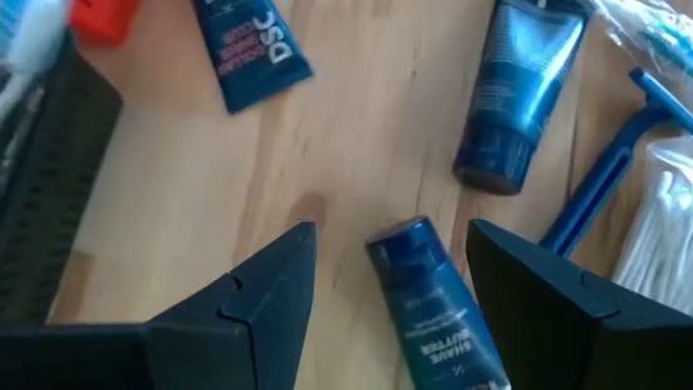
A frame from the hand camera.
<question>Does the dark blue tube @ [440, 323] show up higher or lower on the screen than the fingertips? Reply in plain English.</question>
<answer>The dark blue tube @ [440, 323] is lower in the image.</answer>
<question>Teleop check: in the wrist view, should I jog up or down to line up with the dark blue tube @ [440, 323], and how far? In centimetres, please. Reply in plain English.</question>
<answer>According to the wrist camera, the dark blue tube @ [440, 323] sits relative to the claw's center line at 5.7 centimetres down.</answer>
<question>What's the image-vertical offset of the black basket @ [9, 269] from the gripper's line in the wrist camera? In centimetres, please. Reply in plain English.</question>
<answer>Aligning the fingers with the black basket @ [9, 269], as seen in the wrist camera, takes a vertical move of 4.0 centimetres down.</answer>
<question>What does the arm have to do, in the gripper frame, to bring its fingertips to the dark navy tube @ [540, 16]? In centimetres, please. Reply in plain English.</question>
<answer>The TCP reaches the dark navy tube @ [540, 16] after a tool-frame translation of 7.0 centimetres right, 5.4 centimetres up and 9.7 centimetres forward.</answer>
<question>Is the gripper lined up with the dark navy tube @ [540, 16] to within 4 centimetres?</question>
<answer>no</answer>
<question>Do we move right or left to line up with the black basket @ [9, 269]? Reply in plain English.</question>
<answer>Horizontally, the black basket @ [9, 269] is offset from the gripper to the left.</answer>
